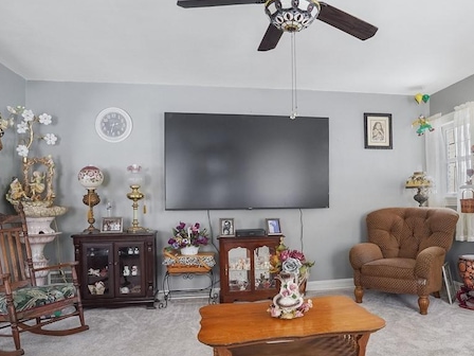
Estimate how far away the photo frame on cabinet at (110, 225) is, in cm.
389.1
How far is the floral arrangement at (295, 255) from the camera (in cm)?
207.4
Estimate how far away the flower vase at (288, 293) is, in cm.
201.4
